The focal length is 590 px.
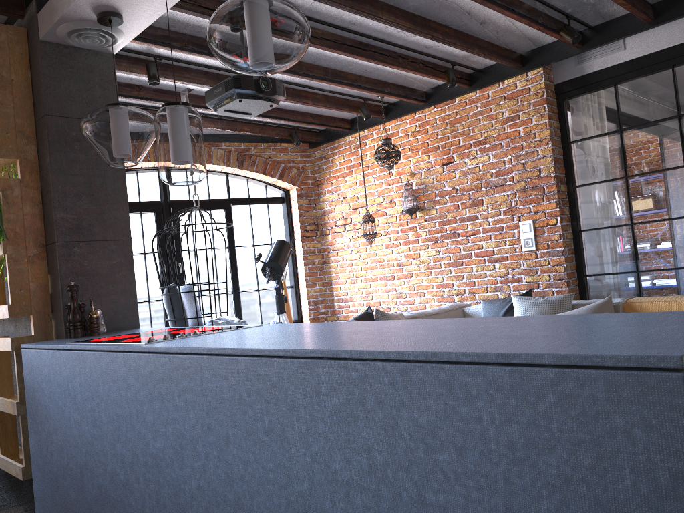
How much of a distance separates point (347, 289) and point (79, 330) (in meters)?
4.00

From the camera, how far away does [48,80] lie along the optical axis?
3127 mm

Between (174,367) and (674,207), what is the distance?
4.06 metres

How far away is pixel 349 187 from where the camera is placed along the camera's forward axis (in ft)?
21.6

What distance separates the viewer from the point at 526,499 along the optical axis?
98cm

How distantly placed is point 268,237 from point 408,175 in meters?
38.8

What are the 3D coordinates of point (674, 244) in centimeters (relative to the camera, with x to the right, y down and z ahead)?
(250, -12, 445)

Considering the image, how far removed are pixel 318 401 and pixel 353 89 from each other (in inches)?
179

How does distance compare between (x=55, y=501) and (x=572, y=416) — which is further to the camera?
(x=55, y=501)

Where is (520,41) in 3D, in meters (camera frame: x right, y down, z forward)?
(1.42, -1.74, 4.71)

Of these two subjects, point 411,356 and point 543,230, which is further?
point 543,230

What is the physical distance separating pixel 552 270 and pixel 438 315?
39.9 inches

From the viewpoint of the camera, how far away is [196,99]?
203 inches

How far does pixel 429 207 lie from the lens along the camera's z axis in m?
5.82

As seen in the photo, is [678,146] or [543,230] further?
[543,230]

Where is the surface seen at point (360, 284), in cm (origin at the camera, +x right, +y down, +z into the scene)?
(20, 26, 655)

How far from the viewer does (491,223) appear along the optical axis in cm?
533

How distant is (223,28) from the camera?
194 cm

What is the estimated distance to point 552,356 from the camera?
934 mm

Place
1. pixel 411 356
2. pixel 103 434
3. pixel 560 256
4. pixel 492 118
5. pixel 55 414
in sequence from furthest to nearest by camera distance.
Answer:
pixel 492 118 → pixel 560 256 → pixel 55 414 → pixel 103 434 → pixel 411 356

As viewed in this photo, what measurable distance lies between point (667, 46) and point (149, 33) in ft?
12.1

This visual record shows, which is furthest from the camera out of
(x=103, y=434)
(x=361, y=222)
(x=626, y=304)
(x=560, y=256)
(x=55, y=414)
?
(x=361, y=222)

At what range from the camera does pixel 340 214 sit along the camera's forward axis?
6.71 m
